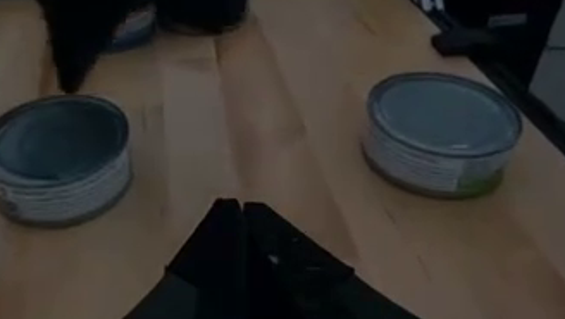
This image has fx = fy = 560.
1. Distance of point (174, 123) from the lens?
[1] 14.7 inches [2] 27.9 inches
[1] 14.7 inches
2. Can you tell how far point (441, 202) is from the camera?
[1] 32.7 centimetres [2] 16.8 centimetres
[1] 32.7 centimetres
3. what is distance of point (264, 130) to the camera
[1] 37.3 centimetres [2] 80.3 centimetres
[1] 37.3 centimetres
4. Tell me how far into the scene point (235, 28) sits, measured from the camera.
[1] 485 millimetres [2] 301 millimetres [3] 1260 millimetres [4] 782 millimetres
[1] 485 millimetres
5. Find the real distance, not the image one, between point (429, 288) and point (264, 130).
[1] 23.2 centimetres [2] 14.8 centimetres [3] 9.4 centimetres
[2] 14.8 centimetres
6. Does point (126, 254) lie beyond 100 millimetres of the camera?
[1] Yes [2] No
[1] Yes
